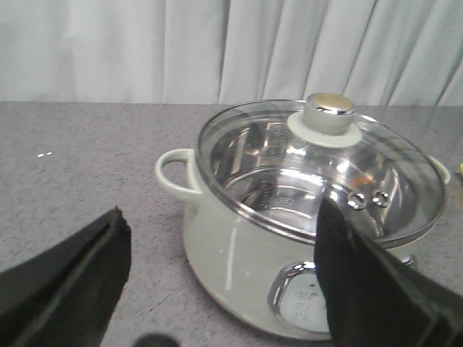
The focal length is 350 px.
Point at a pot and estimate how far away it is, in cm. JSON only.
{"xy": [268, 159], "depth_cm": 43.5}
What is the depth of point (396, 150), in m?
0.384
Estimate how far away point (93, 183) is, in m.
0.492
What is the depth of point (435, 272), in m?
0.424
